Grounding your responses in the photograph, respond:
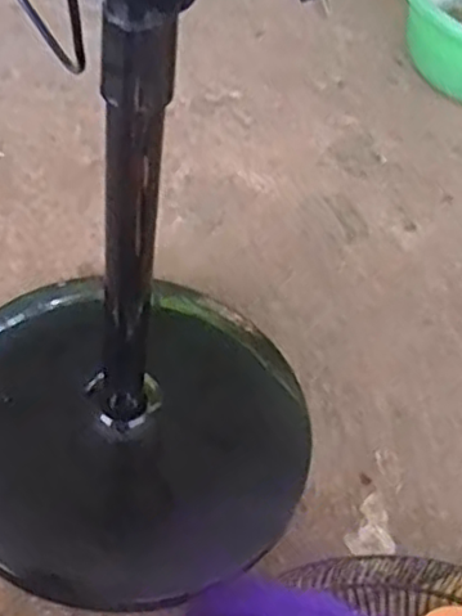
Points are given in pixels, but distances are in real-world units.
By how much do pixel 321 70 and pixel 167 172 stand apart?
38.1 cm

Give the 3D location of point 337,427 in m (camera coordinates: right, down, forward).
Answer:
(0.127, 0.144, 0.936)

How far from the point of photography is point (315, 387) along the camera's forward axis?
3.216 feet

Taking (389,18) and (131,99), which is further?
(389,18)

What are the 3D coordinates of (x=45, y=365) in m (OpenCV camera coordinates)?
(-0.244, 0.077, 1.024)

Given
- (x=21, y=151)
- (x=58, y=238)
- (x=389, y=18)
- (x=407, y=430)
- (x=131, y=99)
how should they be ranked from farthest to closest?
(x=389, y=18)
(x=21, y=151)
(x=58, y=238)
(x=407, y=430)
(x=131, y=99)

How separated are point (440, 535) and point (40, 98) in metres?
0.893

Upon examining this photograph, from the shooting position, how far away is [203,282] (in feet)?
3.496

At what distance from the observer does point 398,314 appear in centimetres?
107.2

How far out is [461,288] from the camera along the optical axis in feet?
3.645

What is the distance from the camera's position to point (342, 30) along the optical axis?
1494 millimetres

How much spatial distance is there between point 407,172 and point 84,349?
0.565 metres

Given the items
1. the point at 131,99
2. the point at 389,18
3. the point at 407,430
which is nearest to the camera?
the point at 131,99

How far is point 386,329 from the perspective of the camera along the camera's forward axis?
105.3 cm

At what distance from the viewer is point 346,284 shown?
1.101 meters

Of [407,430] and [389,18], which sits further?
[389,18]

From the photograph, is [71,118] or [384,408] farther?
[71,118]

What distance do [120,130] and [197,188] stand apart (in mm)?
612

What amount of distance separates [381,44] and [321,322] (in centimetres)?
64.1

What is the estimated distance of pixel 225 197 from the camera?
117.3 centimetres

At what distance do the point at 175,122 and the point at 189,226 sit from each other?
0.733ft

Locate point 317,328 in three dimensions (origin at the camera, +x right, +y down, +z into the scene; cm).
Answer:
(11.2, 3.0, 105.0)

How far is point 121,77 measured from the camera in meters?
0.534
